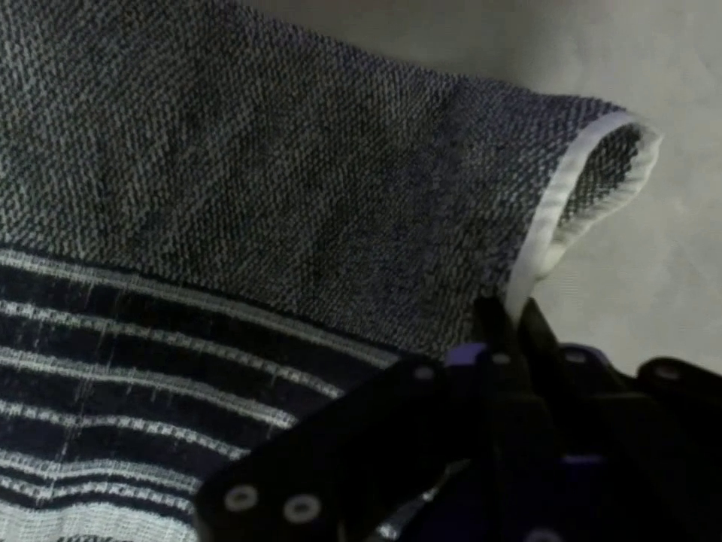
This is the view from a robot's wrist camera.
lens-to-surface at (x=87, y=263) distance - 22.2 centimetres.
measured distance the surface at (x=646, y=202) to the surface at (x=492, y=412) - 28.7 centimetres.
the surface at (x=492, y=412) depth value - 9.8 centimetres.
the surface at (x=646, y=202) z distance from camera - 33.0 centimetres.
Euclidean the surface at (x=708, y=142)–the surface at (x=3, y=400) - 40.5 centimetres.
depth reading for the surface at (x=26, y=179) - 22.2 centimetres.
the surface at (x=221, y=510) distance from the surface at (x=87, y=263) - 16.6 centimetres.
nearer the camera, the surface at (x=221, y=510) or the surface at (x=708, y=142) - The surface at (x=221, y=510).
